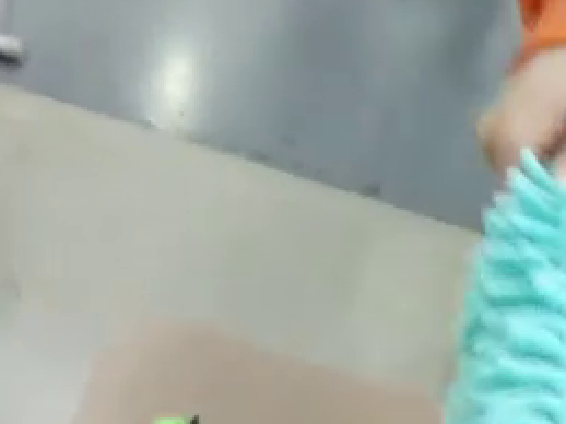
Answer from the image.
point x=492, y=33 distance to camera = 2.9 m
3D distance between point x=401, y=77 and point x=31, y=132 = 1.2 m
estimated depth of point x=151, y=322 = 0.6 m
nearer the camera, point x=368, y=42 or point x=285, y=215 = point x=285, y=215
